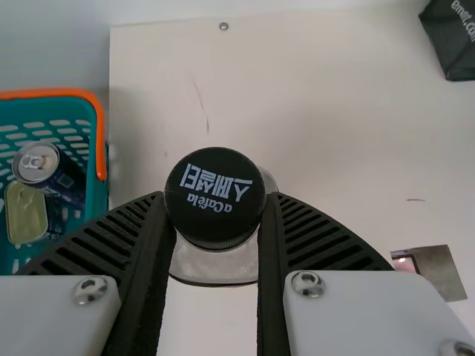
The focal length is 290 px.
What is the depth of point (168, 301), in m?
0.305
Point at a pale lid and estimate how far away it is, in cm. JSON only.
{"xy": [26, 213], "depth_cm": 41.9}
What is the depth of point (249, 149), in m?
0.370
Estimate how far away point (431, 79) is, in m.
0.414
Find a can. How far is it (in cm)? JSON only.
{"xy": [38, 163], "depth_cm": 34.0}
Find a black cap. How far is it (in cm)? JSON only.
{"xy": [215, 198], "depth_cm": 10.9}
